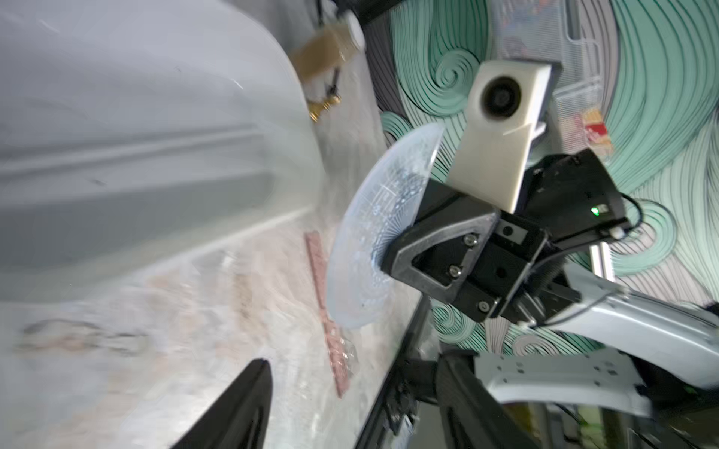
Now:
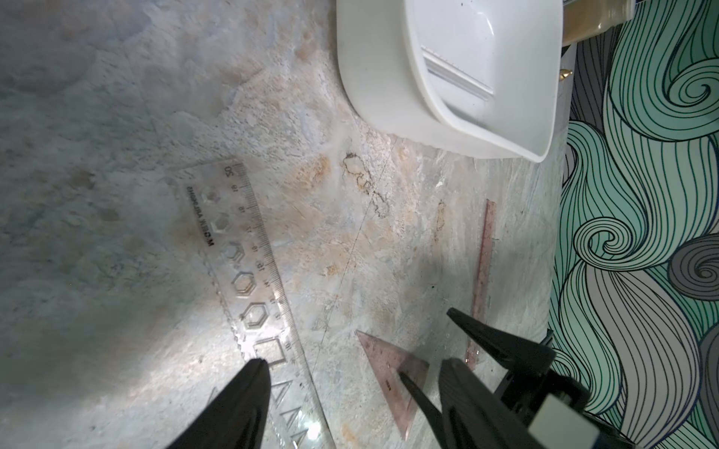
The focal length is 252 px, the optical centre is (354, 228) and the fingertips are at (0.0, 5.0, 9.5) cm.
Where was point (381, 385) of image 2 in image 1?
out of view
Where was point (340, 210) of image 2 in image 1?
[44, 401]
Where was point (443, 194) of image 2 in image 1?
[238, 266]
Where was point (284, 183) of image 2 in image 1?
out of view
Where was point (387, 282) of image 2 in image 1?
[183, 408]
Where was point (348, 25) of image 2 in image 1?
out of view
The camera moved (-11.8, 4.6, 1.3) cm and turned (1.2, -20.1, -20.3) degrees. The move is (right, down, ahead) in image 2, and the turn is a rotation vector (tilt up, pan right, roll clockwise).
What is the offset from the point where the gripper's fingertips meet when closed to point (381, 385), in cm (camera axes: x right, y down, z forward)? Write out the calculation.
In image 1: out of view, so can't triangulate
Estimated depth ≈ 21.3 cm
Right of the camera ≈ 2.3 cm
Down from the camera ≈ 12.4 cm
From the fingertips = (right, down, depth) − fingertips = (2.3, 12.4, 21.3) − (0.0, 5.0, 9.5) = (2.3, 7.4, 11.8) cm
Between the fingers? no
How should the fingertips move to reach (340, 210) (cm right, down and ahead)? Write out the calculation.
In image 1: (44, 401)
Lens distortion: small
Without the rotation = (44, 401) rotated by (-1.2, 20.1, 20.3) degrees = (175, 285)
Shift in x = 175 − 340 = -165 px
Pixels from centre = 175 − 354 = -179 px
Depth = (focal length × move right − pixels from centre × move ahead) ÷ shift = (252 × (-11.8) − (-179) × 1.3) ÷ (-165) = (-2973.6 − (-232.7)) ÷ (-165) = -2740.9 ÷ (-165) = 16.6 cm
Right of the camera = (x − centre x) × depth ÷ focal length = (340 − 354) × 16.6 ÷ 252 = -0.9 cm
Down from the camera = (y − centre y) × depth ÷ focal length = (210 − 228) × 16.6 ÷ 252 = -1.2 cm
From the fingertips = (right, down, depth) − fingertips = (-0.9, -1.2, 16.6) − (0.0, 5.0, 9.5) = (-0.9, -6.2, 7.1) cm
Between the fingers? no
